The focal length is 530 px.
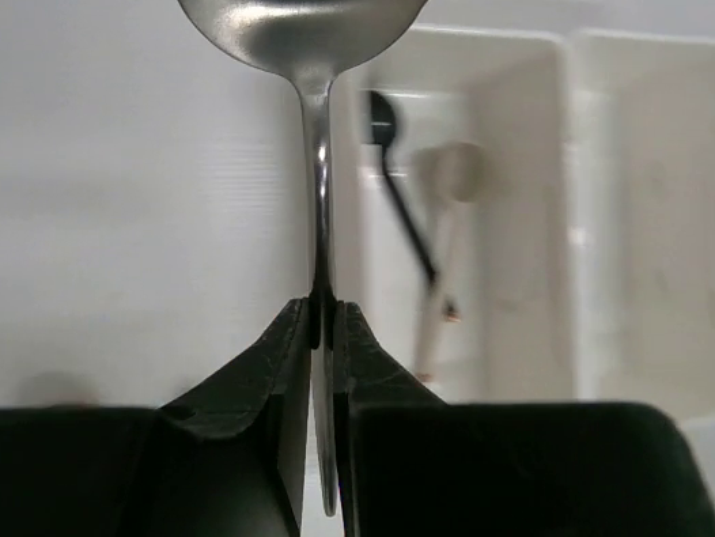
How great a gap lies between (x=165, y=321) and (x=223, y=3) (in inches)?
10.19

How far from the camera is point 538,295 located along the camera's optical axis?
369mm

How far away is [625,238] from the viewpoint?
456mm

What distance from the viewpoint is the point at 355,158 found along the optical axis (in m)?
0.321

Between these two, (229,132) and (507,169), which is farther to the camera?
(507,169)

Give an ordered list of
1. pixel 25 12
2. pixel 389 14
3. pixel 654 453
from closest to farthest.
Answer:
1. pixel 654 453
2. pixel 389 14
3. pixel 25 12

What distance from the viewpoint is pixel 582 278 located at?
44.3 centimetres

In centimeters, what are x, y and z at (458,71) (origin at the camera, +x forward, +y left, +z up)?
(34.9, -6.7, 13.0)

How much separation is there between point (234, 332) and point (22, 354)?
0.411 feet

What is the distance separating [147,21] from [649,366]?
464 millimetres

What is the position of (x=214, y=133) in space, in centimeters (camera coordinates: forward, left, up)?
(33.9, 9.3, 8.7)

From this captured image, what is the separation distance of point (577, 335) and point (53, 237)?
1.071 feet

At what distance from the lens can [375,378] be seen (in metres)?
0.089

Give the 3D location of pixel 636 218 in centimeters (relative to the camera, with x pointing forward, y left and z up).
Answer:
(45.3, -23.7, 4.3)

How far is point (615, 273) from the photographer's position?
45.5 cm

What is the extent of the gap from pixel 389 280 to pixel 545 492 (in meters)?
0.351

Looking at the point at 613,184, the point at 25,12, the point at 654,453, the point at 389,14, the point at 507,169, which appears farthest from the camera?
the point at 613,184

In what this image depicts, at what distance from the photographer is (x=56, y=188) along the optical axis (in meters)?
0.310

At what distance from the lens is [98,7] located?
31.1cm

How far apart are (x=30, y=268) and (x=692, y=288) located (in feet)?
1.527

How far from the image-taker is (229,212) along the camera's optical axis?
34.6 centimetres

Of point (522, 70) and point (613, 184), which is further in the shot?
point (613, 184)

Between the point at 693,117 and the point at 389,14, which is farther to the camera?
the point at 693,117
